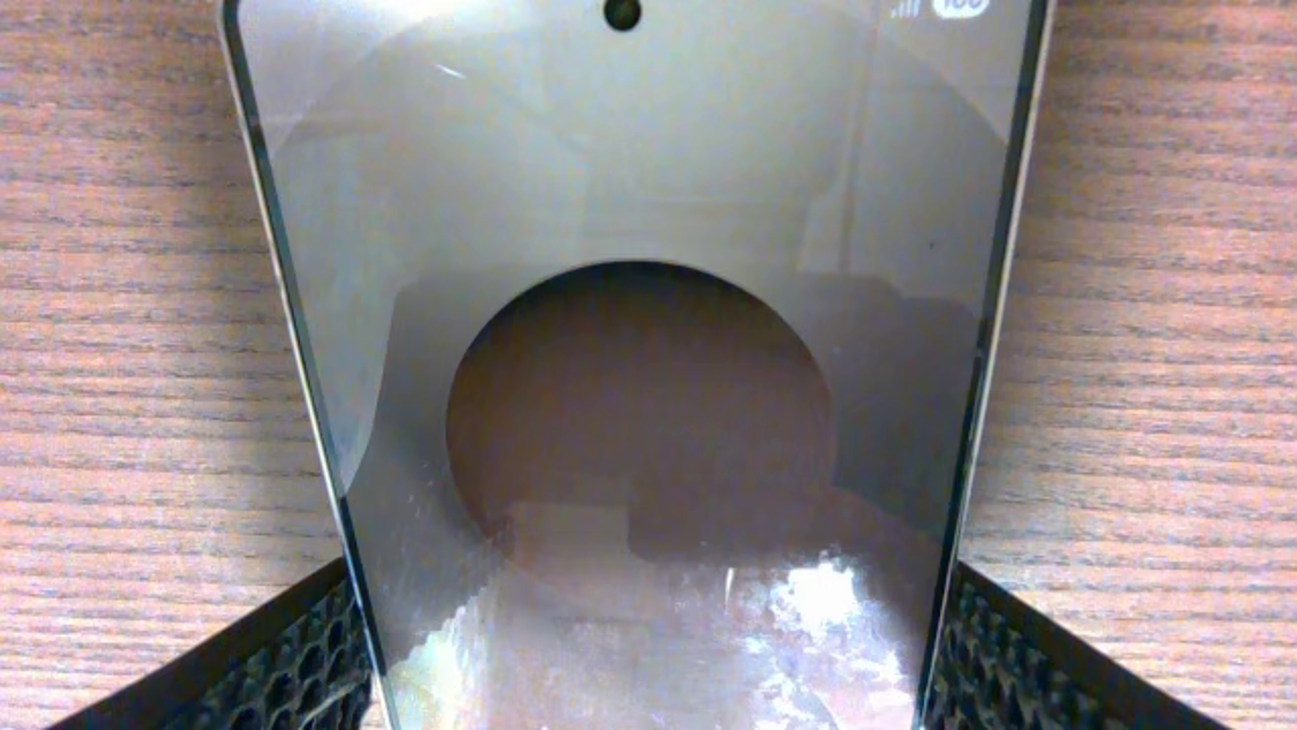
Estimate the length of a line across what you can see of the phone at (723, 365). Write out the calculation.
Real span ≈ 8.8 cm
Edge pixels: (300, 365), (989, 365)
Span in pixels = 989 − 300 = 689 px
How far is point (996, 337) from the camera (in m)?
0.082
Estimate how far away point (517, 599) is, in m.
0.096
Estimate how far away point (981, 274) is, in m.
0.079
